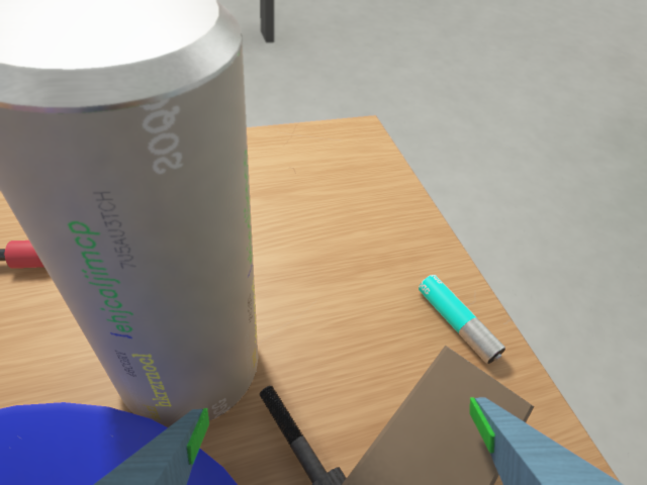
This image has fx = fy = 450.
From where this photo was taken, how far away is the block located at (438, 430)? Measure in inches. Depth: 4.9 inches.
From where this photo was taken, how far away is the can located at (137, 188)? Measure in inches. Looks like 3.2 inches.
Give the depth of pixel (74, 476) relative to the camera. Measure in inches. Maybe 5.5 inches.
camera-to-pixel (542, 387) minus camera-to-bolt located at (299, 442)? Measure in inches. Something like 1.3 inches.
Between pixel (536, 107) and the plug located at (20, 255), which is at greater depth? That would be pixel (536, 107).
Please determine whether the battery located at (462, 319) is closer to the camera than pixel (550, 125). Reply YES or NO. YES.
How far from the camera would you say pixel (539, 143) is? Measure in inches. Around 63.4 inches.
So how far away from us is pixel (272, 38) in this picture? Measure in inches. It's 77.6 inches away.
